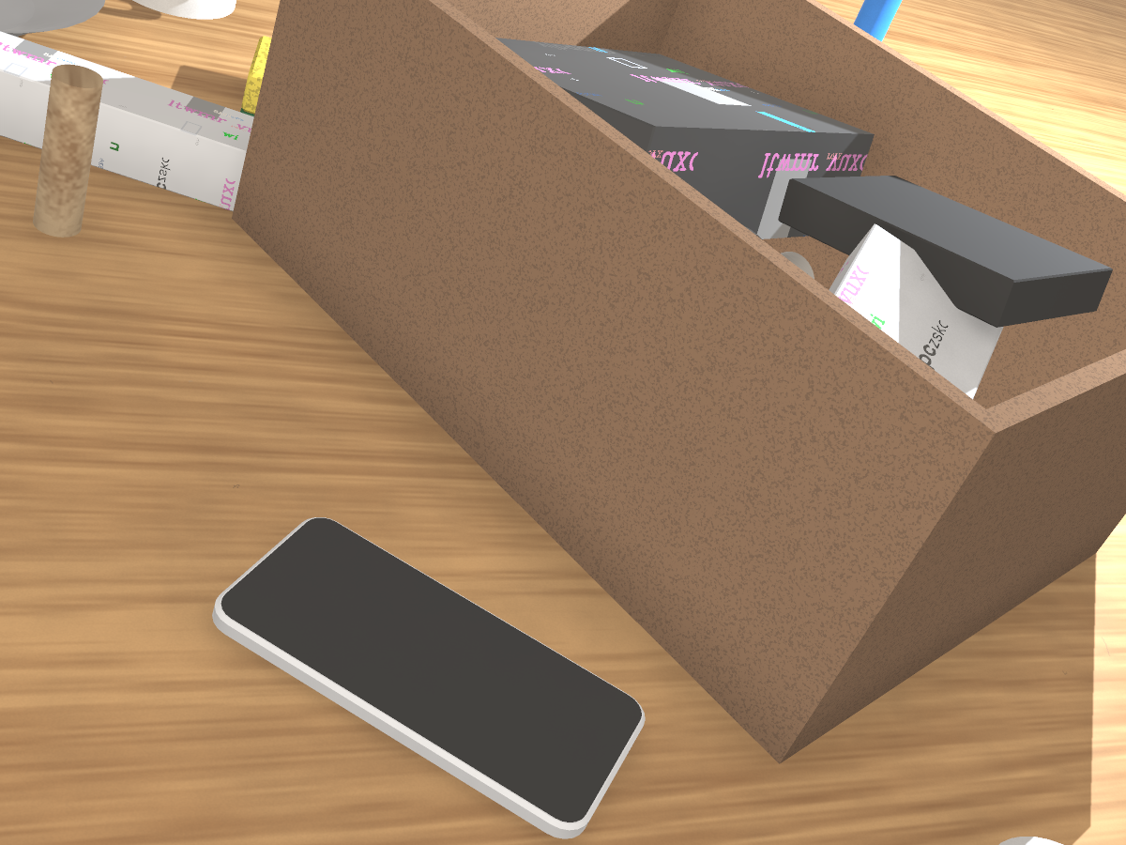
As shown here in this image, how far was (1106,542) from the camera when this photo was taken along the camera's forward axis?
0.76 m

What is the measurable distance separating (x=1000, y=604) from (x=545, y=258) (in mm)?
275

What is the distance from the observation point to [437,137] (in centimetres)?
59.4

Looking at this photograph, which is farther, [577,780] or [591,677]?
[591,677]

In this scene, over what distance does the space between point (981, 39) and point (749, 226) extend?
3.326ft

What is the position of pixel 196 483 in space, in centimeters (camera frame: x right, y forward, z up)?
(-14.8, 54.9, -2.5)

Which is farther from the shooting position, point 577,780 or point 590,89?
point 590,89

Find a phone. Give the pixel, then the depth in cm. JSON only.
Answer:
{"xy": [434, 673], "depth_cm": 49.9}

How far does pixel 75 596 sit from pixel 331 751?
0.11 m

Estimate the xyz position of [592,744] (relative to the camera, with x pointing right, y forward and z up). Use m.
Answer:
(0.011, 0.498, -0.118)

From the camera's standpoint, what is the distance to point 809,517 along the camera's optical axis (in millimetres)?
498

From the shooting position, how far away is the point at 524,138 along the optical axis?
1.828ft

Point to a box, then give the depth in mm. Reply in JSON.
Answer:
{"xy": [951, 247], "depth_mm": 612}

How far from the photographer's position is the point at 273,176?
684mm

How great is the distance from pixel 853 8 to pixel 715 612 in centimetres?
111.3

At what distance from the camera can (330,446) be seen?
0.60 meters

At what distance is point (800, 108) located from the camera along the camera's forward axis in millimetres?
769

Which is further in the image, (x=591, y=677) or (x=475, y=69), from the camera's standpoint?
(x=475, y=69)

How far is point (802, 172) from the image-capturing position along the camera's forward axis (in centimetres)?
71.0
